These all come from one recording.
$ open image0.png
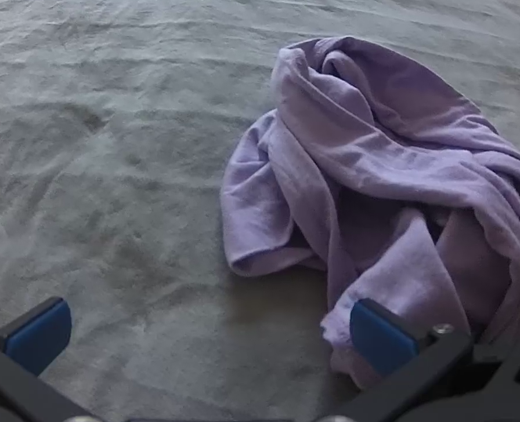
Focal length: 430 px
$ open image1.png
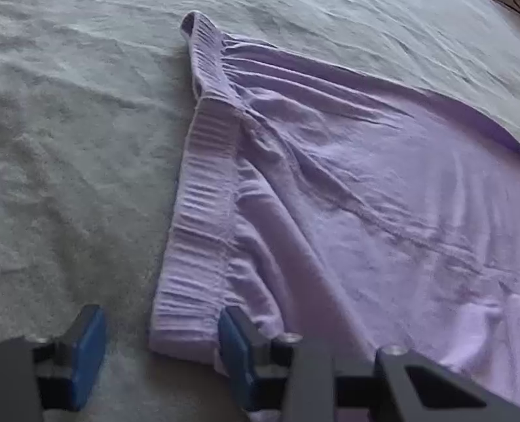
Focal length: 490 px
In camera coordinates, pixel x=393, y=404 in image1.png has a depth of 7.9 cm.
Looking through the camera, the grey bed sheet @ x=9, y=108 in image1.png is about 20.2 cm away.
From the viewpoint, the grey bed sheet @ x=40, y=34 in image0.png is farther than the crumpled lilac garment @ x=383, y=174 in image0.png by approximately 12.9 cm.
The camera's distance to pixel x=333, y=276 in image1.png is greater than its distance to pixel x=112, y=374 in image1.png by 5.0 cm.
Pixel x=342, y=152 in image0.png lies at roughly 19.7 cm from the camera.
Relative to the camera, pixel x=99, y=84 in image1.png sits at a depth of 23.6 cm.
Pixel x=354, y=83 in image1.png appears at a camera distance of 33.9 cm.
